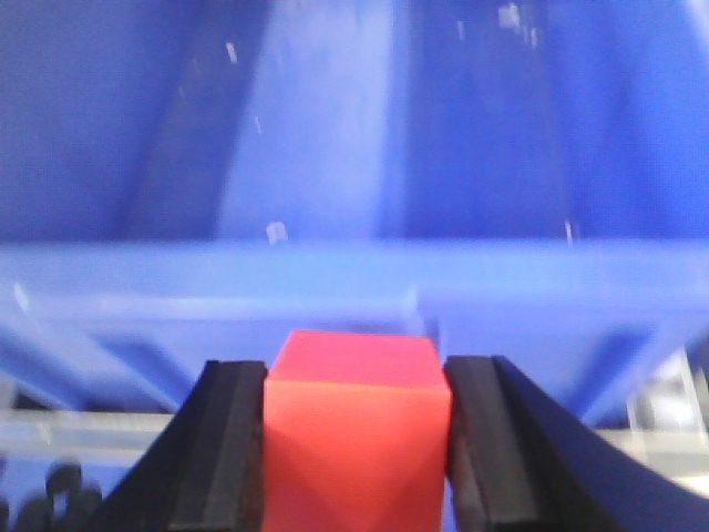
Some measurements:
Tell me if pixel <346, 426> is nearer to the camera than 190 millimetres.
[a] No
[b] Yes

[b] Yes

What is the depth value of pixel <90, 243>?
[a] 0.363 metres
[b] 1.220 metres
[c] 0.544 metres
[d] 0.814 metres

[a] 0.363 metres

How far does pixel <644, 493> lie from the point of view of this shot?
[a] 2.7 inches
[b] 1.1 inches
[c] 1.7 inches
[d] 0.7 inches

[a] 2.7 inches

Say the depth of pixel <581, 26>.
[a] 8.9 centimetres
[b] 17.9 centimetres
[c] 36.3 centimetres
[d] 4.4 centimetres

[c] 36.3 centimetres

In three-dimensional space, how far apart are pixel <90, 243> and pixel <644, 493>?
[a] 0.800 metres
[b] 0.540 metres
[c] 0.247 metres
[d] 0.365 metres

[d] 0.365 metres

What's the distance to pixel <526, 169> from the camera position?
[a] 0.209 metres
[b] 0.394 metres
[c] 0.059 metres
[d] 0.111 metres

[b] 0.394 metres

